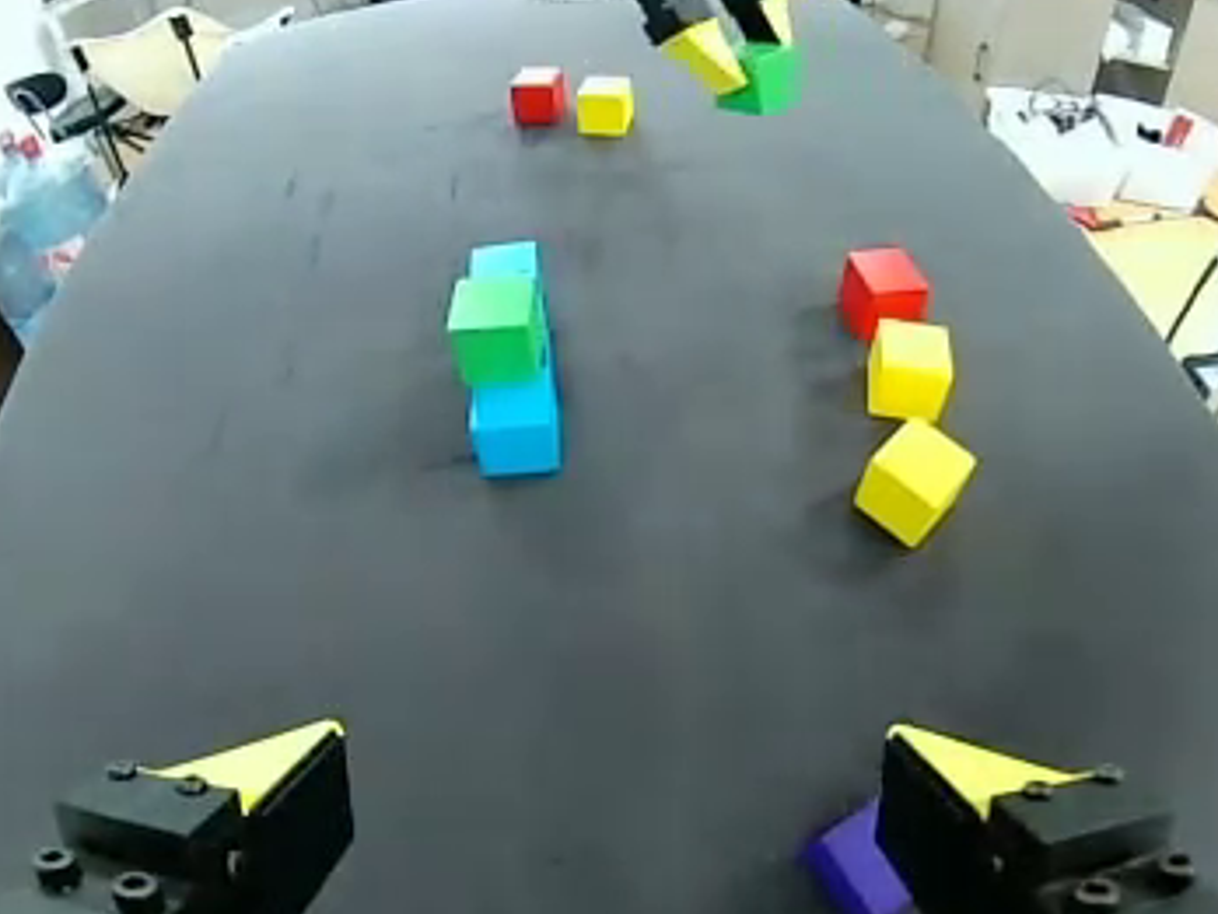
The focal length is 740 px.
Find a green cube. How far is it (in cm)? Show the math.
Location: (495, 320)
Edges: (495, 278), (495, 383)
Size in the image = 383 - 278 = 105 px
Actual size ≈ 4.0 cm
Distance from the camera = focal length * actual size / size in the image = 740 * 4.0 / 105 = 28.2 cm
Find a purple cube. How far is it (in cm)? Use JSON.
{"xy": [845, 856], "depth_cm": 17.3}
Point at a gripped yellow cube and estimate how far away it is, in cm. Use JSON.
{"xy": [603, 99], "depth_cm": 43.0}
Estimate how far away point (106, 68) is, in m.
1.418
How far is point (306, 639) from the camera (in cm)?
25.1
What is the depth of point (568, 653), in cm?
24.6
